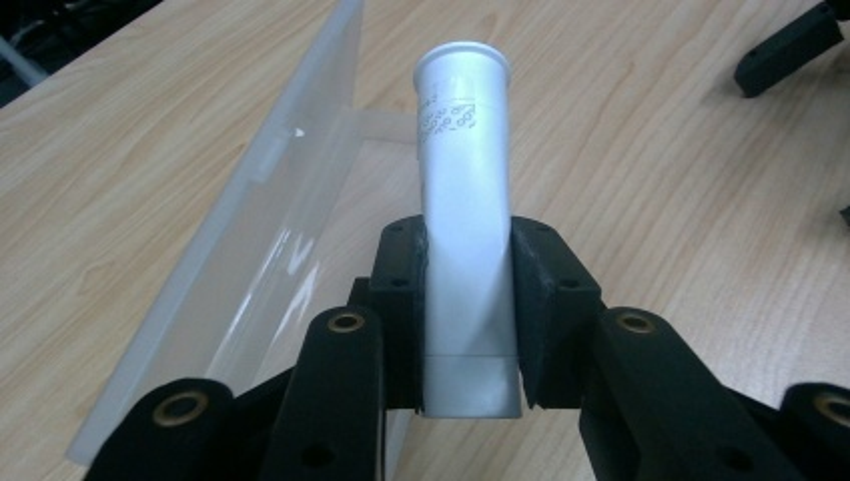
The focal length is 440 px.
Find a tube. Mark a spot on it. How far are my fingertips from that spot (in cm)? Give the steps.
Where the fingertips would meet: at (462, 269), depth ≈ 11.4 cm
Tube: at (466, 211), depth ≈ 9.6 cm
Ahead = object depth − fingertip depth = 9.6 − 11.4 = -1.8 cm
Right of the fingertips ≈ -0.1 cm
Down from the fingertips ≈ -1.4 cm
Straight-line distance = √(ahead² + right² + down²) = √((-1.8)² + (-0.1)² + (-1.4)²) = 2.3 cm
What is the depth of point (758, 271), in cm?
17.3
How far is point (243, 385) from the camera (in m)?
0.18
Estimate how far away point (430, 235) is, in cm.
9.8
